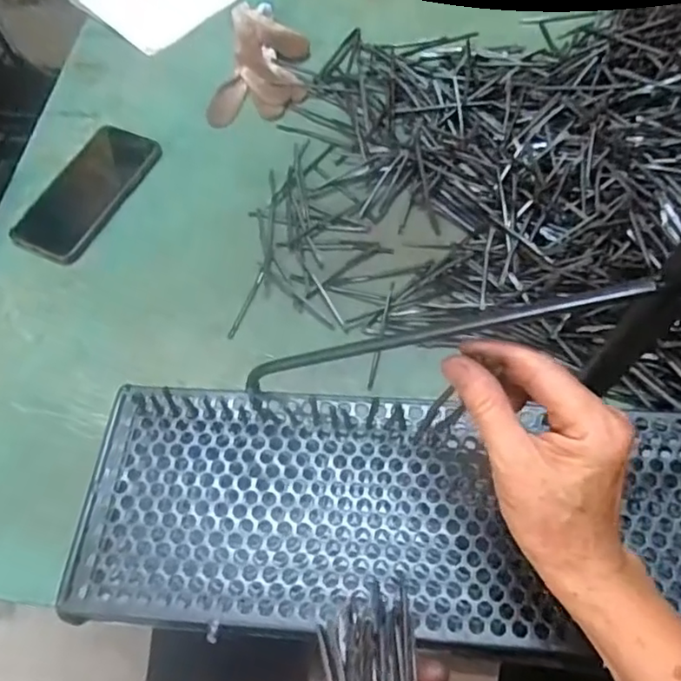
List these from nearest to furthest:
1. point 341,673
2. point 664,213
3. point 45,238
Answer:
1. point 341,673
2. point 664,213
3. point 45,238

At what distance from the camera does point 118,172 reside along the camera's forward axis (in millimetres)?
622

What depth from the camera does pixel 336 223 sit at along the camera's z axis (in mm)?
580

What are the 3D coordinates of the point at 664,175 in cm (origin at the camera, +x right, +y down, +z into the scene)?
(28.6, -14.6, 53.7)

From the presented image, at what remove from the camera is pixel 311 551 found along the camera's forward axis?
358 millimetres

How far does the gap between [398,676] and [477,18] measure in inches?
27.22

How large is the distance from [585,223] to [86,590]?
462 millimetres

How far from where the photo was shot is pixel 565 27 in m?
0.70

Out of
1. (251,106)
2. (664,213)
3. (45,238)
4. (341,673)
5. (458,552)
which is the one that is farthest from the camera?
(251,106)

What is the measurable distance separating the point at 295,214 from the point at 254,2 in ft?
1.10

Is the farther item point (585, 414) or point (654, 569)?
point (654, 569)

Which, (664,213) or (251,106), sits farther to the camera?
(251,106)

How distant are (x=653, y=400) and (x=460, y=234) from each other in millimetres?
217

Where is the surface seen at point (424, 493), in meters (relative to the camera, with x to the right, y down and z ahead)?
(0.051, 0.094, 0.372)

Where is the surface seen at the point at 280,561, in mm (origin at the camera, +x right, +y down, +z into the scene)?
(-35, 129, 355)

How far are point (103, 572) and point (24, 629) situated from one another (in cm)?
78.7

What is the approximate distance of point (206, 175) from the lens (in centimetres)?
62.5

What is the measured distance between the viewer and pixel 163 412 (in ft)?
1.32

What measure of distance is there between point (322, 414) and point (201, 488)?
0.09m

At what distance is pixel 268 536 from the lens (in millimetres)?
362

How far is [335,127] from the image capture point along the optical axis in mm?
643

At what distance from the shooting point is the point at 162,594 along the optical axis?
1.136ft

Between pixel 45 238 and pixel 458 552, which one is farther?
pixel 45 238
